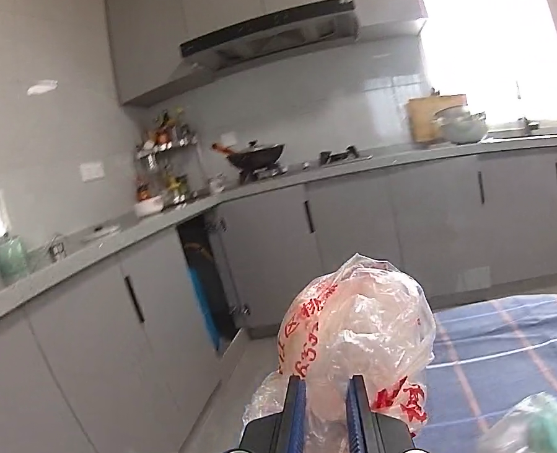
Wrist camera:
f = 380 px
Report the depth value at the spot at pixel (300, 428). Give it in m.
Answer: 0.088 m
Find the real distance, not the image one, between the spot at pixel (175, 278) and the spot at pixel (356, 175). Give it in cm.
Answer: 90.1 cm
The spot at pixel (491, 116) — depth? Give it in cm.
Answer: 200.3 cm
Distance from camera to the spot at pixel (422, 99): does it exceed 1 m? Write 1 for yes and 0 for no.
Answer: 1
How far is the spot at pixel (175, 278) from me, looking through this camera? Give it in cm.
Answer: 135.6 cm
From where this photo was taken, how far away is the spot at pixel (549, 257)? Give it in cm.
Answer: 156.5 cm
